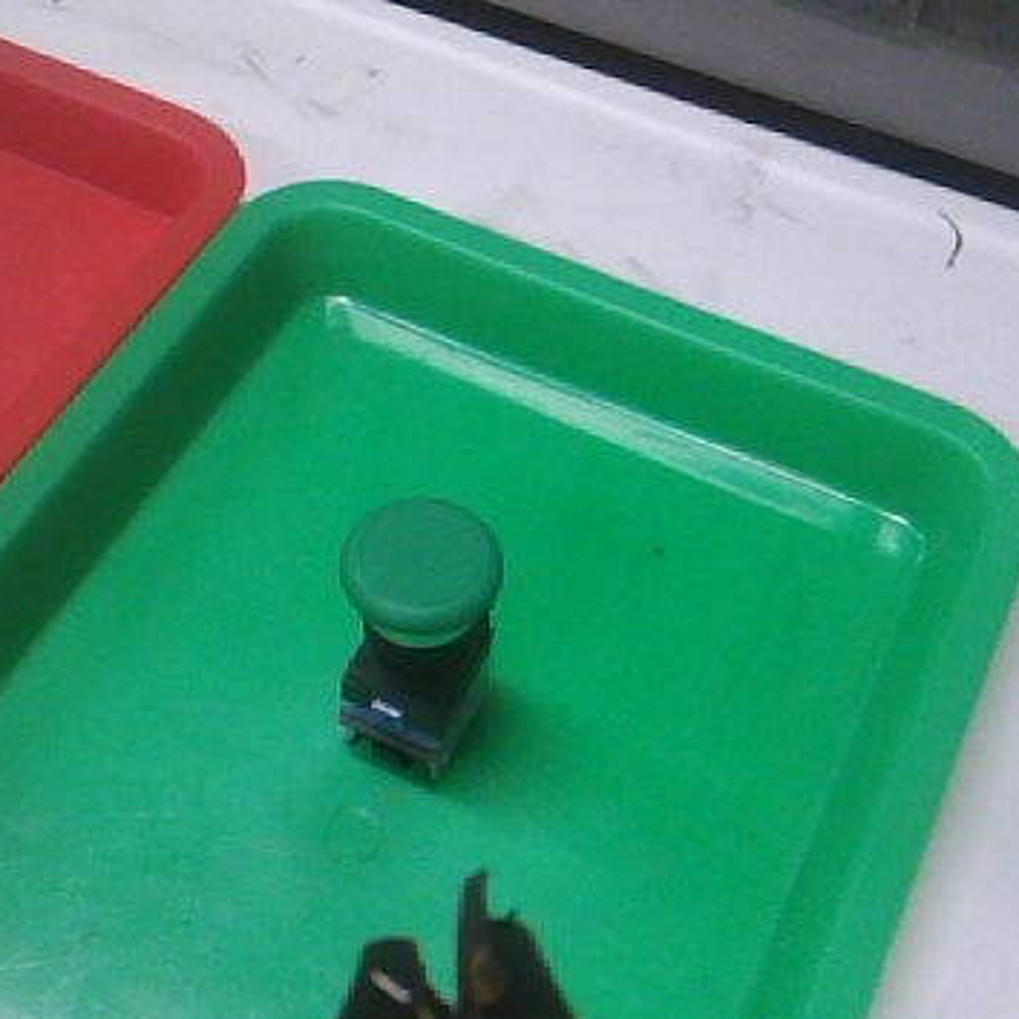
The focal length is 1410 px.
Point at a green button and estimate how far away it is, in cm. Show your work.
Location: (418, 568)
Opposite edges: (343, 572), (502, 572)
Apparent span = 502 - 343 = 159 px
Actual span ≈ 3.6 cm
Distance = focal length × actual span / apparent span = 1410 × 3.6 / 159 = 31.9 cm
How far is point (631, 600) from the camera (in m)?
0.411
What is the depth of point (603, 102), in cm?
52.7
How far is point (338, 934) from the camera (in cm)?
35.6
